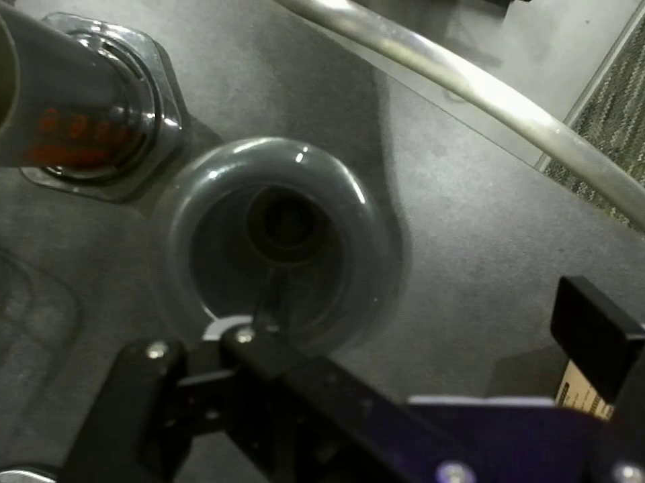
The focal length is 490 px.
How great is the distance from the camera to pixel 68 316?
0.995 feet

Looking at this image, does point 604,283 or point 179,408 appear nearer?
point 179,408

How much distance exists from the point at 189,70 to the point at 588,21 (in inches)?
46.52

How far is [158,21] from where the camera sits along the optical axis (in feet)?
0.902

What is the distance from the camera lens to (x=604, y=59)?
1.152m

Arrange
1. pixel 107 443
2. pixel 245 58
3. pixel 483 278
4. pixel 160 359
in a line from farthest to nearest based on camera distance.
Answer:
1. pixel 483 278
2. pixel 245 58
3. pixel 160 359
4. pixel 107 443

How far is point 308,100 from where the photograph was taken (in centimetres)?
28.3

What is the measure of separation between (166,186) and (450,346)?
19.9 cm

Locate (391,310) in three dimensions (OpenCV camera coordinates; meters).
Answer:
(0.043, 0.043, 0.303)

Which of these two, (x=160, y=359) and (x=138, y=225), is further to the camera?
(x=138, y=225)

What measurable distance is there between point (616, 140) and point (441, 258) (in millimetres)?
1114

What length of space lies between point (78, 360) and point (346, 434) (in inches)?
10.96

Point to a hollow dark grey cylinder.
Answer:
[369, 269]

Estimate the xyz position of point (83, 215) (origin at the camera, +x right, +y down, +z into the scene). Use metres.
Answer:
(-0.140, -0.016, 0.294)

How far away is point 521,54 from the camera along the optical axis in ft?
3.745

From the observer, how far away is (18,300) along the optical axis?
30.2 centimetres

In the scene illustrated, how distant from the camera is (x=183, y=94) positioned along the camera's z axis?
0.281 meters

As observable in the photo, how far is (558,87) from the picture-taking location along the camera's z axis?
3.802ft
